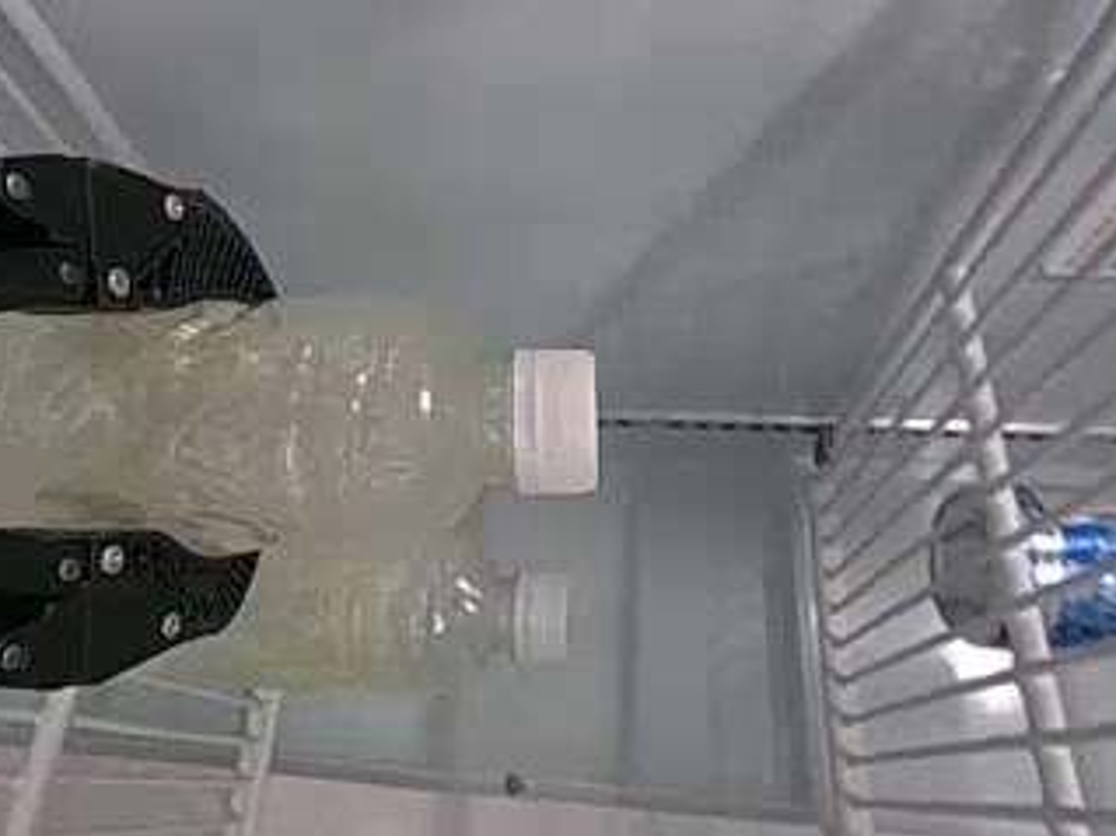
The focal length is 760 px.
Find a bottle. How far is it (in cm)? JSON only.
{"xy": [236, 428], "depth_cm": 14.2}
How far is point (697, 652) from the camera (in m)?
0.40
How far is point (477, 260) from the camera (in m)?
0.30
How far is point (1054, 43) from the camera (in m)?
0.20
